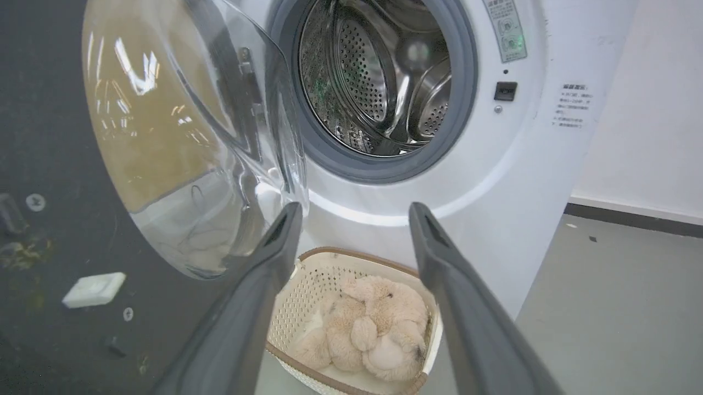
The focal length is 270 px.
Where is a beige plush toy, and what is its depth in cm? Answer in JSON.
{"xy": [373, 328], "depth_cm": 44.6}
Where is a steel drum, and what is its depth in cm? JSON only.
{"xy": [384, 82], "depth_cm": 76.0}
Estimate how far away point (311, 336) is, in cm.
50.5
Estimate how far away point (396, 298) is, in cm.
47.3
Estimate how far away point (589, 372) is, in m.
0.476
